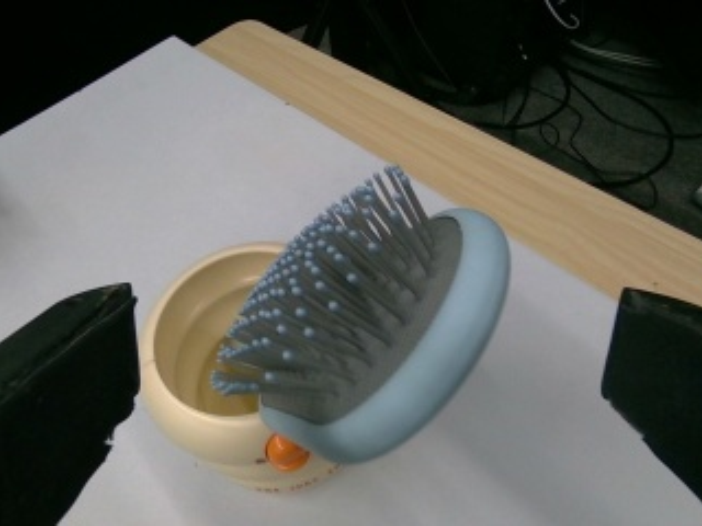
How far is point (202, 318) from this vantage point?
0.743ft

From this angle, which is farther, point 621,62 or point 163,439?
point 621,62

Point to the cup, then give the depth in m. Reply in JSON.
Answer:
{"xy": [185, 351], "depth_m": 0.217}

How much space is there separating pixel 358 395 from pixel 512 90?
1554 mm

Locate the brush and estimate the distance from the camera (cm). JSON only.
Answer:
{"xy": [382, 318], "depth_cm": 10.4}

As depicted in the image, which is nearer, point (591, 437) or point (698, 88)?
point (591, 437)

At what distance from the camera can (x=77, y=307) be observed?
0.239 ft

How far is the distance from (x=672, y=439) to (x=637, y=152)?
144.4cm

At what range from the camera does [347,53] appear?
4.647 feet

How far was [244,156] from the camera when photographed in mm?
406

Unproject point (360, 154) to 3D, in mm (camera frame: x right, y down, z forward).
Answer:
(8, -89, 394)

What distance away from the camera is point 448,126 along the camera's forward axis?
17.22 inches

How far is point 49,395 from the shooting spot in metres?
0.060

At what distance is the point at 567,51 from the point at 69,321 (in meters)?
1.792

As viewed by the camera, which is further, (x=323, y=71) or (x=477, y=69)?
(x=477, y=69)

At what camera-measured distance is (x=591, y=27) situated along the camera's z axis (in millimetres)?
1593

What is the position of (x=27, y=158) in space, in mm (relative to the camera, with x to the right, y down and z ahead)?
(-306, -99, 430)

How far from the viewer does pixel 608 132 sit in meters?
1.349

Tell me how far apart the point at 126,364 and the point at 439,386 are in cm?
5.7
